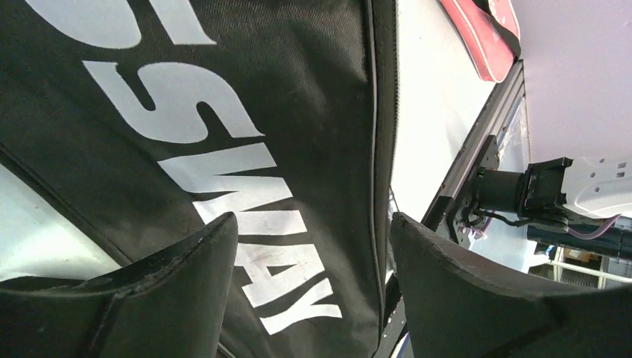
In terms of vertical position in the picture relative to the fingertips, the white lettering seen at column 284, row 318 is further down.
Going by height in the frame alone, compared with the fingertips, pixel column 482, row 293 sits lower.
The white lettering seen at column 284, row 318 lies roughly 10.7 centimeters from the fingertips.
